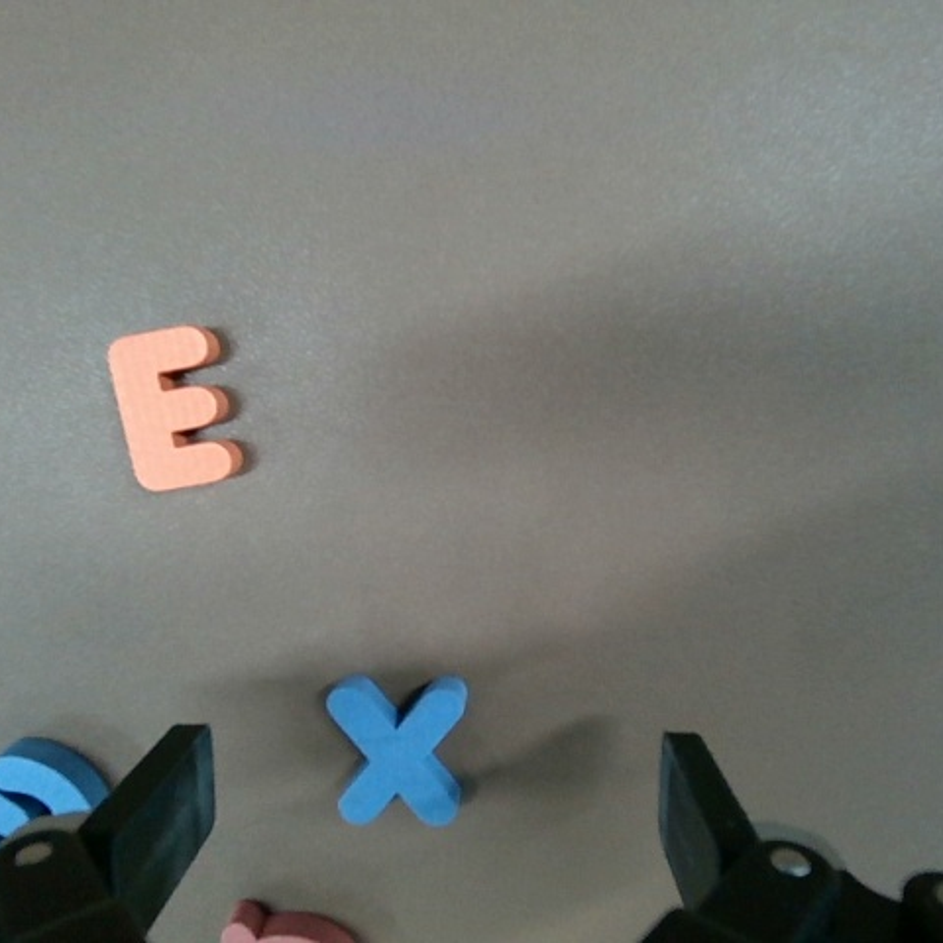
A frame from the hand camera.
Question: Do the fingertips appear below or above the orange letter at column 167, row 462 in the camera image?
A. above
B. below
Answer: B. below

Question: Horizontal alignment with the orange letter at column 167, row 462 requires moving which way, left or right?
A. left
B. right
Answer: A. left

